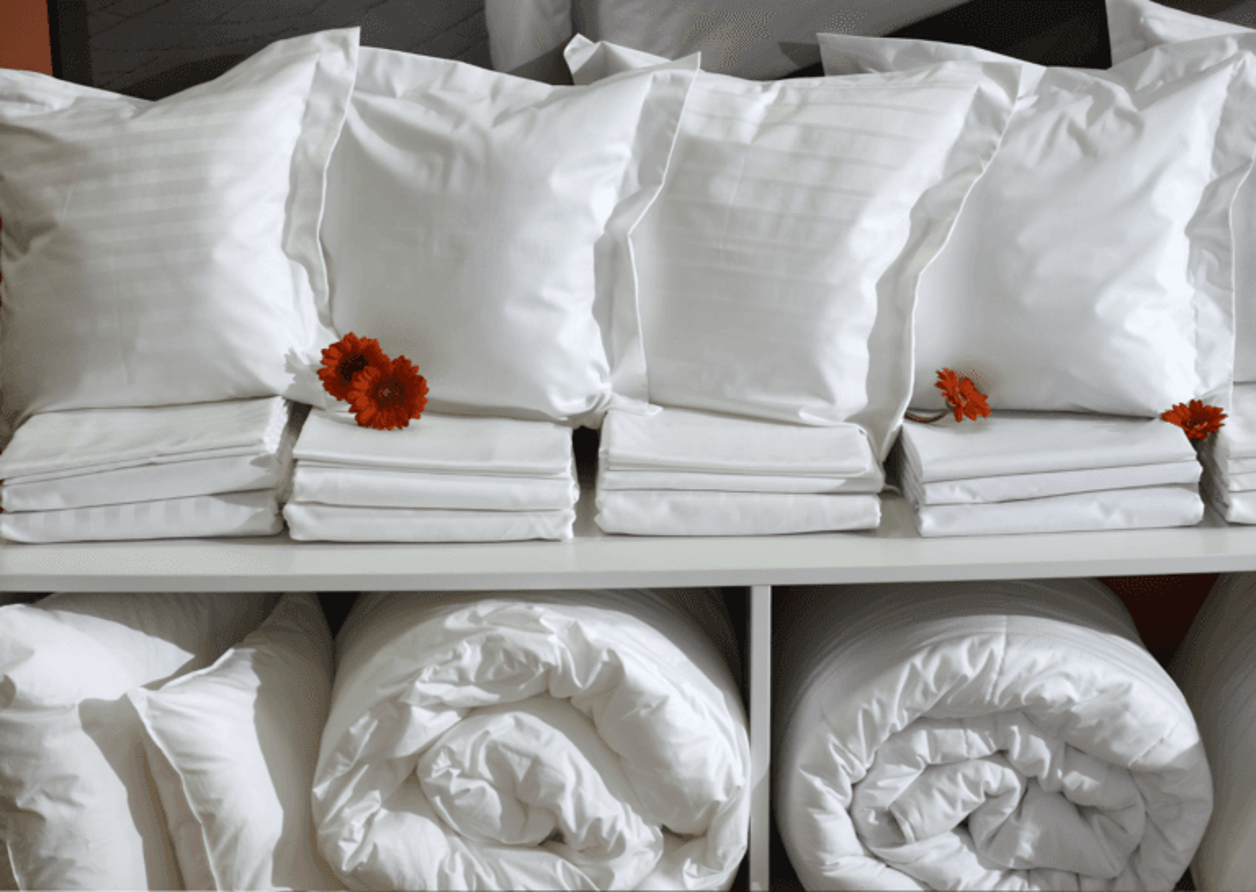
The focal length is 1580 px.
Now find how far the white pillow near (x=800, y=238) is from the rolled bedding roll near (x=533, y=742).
~0.66 m
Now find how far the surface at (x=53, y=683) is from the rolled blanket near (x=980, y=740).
~1.03 m
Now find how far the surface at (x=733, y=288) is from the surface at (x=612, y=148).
~0.22 m
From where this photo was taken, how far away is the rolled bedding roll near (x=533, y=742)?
I'd estimate 1.75 m.
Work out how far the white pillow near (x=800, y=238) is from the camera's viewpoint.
It's about 1.85 m away.
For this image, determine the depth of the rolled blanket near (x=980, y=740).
It's about 1.78 m away.
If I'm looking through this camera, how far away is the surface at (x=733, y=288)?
1.88 m.
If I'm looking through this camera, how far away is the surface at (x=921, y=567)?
It's 1.75 m away.
